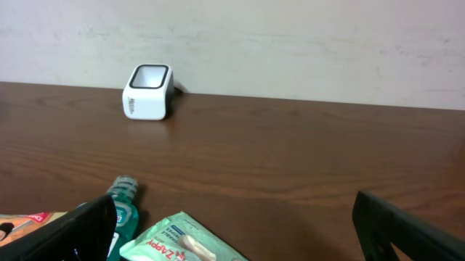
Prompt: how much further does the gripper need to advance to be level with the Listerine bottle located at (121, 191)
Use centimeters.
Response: 15.1 centimeters.

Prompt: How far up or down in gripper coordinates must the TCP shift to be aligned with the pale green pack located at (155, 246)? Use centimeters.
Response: Down by 11.7 centimeters.

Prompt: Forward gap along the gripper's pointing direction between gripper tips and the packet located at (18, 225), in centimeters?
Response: 9.1 centimeters.

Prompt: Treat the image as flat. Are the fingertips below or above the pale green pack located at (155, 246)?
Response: Above.

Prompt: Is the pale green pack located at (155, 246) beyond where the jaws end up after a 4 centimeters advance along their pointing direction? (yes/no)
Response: Yes.

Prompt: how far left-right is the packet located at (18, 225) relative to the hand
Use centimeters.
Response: Left by 20.1 centimeters.

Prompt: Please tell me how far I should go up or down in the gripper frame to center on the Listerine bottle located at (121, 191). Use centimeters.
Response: Down by 11.3 centimeters.

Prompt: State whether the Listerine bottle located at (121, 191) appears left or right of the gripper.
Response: Left.

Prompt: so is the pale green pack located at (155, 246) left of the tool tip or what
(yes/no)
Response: Yes.

